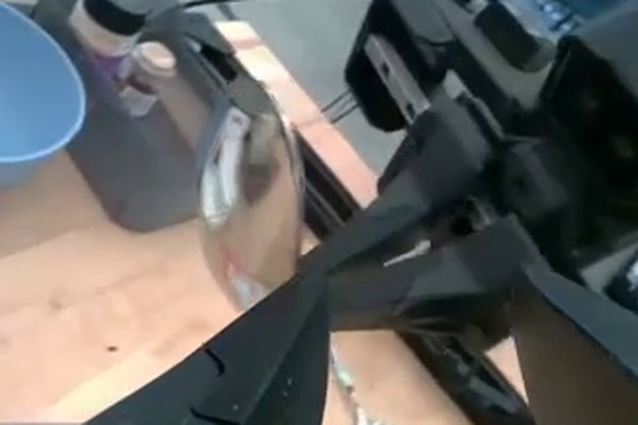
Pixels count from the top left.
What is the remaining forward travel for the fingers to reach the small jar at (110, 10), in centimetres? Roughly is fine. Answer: About 36 cm
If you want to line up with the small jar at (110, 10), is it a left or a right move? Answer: Left
